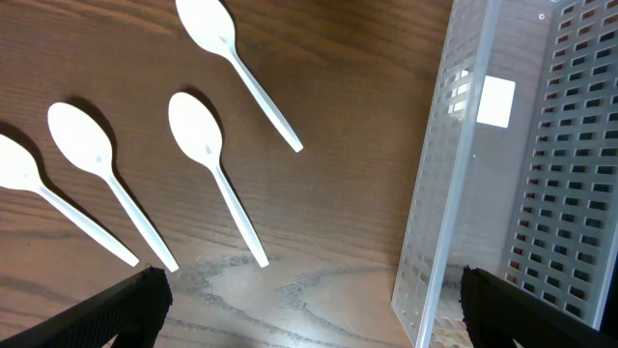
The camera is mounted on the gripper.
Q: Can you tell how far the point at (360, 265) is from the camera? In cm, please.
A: 29.7 cm.
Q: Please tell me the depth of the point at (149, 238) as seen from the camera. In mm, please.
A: 276 mm.
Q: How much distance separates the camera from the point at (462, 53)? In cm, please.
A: 24.4 cm.
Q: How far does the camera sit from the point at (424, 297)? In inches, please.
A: 9.0 in.
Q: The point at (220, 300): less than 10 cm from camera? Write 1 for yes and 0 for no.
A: 0
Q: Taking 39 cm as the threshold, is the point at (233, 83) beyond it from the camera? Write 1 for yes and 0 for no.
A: 0
